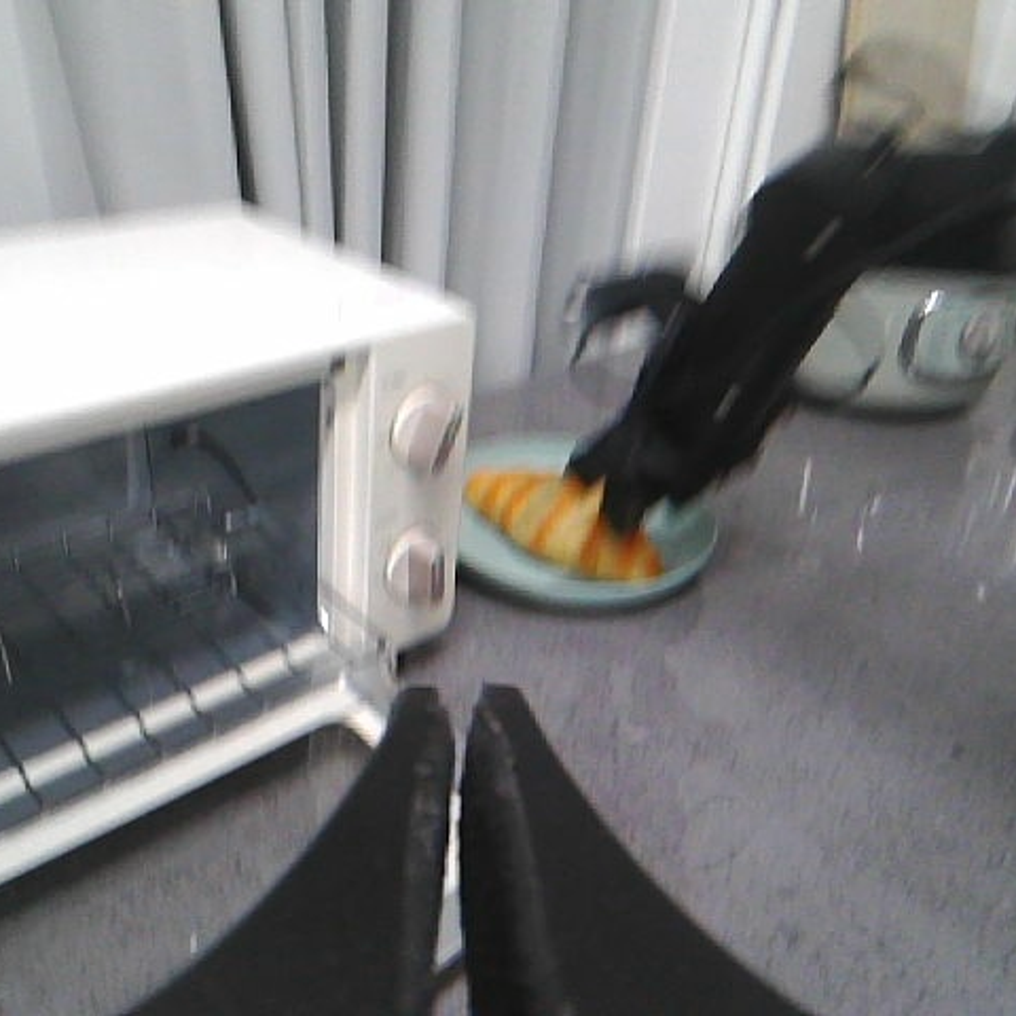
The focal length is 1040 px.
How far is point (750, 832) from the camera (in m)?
0.48
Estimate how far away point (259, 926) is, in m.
0.07
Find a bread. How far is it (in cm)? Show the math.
Pixel: (549, 513)
Edge pixels: (555, 561), (576, 479)
Span in the image = sqrt((576 - 555)**2 + (561 - 479)**2) = 85 px
Physical span ~ 5.5 cm
Distance from the camera = focal length * physical span / span in the image = 1040 * 5.5 / 85 = 67.3 cm
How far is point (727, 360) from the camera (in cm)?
51.9
